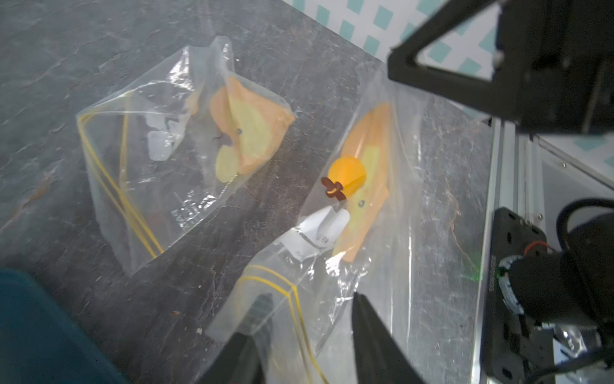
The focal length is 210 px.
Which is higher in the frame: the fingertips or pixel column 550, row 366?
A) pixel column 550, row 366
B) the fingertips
B) the fingertips

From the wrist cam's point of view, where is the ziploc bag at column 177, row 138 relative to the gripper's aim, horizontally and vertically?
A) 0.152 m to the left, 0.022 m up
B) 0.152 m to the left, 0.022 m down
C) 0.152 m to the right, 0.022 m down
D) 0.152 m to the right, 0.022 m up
A) 0.152 m to the left, 0.022 m up

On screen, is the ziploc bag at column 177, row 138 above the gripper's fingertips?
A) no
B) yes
B) yes

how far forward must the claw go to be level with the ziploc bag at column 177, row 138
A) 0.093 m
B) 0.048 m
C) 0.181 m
C) 0.181 m

